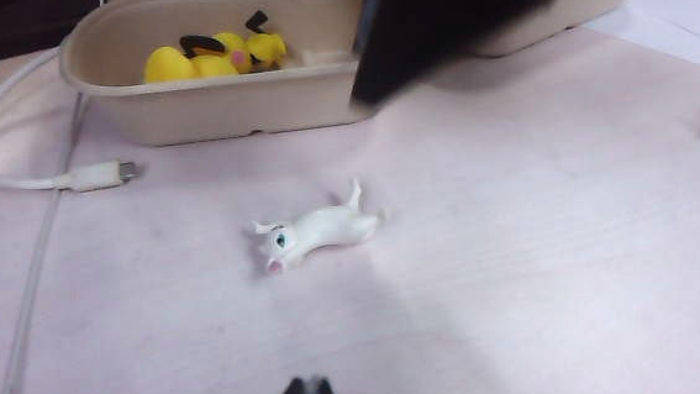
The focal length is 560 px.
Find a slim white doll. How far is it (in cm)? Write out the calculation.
Pixel: (317, 229)
Opposite edges: (262, 252), (361, 210)
Size in the image = sqrt((361 - 262)**2 + (252 - 210)**2) = 108 px
Physical size ~ 5.0 cm
Depth = focal length * physical size / size in the image = 560 * 5.0 / 108 = 25.9 cm
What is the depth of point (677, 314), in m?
0.223
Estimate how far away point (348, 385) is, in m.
0.204
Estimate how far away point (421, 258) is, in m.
0.247
